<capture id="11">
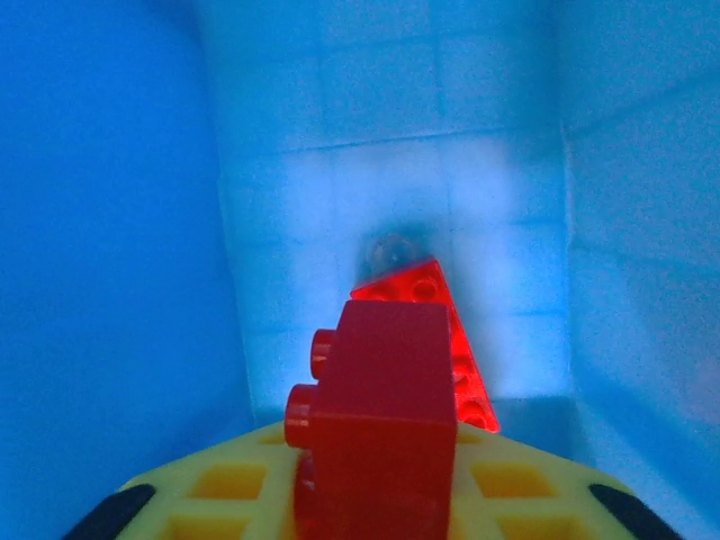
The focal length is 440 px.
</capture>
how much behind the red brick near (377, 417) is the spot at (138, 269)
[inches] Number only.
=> 2.6
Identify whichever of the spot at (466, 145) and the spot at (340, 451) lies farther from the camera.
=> spot at (466, 145)
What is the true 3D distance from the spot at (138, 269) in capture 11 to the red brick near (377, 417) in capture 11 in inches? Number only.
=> 3.7
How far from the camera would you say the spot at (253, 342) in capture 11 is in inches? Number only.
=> 6.9
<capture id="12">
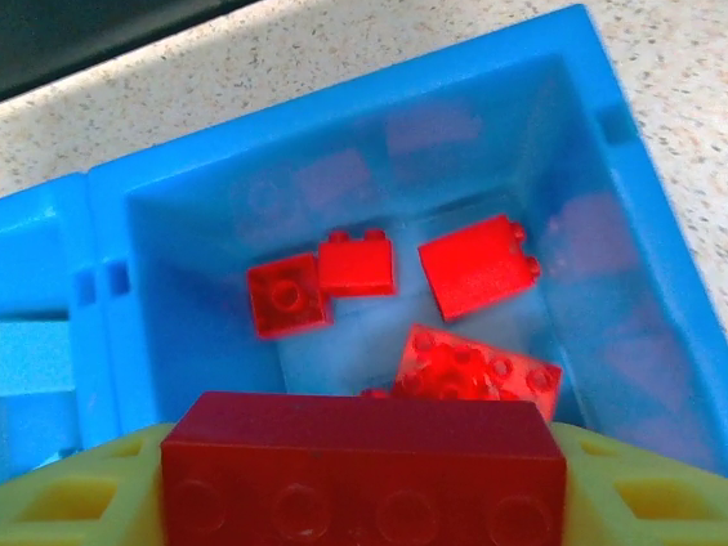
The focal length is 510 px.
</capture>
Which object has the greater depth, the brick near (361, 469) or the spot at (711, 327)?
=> spot at (711, 327)
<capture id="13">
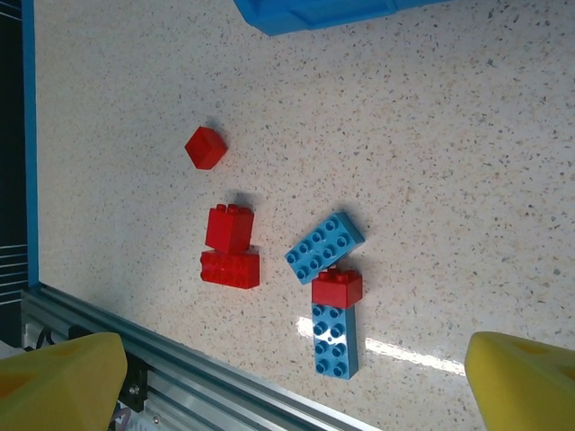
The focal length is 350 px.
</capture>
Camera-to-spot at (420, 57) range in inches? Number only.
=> 10.2
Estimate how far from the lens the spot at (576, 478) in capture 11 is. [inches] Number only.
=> 2.5
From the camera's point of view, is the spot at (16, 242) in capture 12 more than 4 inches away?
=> Yep
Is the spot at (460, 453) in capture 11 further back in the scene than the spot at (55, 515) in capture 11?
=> Nope
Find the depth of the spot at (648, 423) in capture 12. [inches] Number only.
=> 6.0
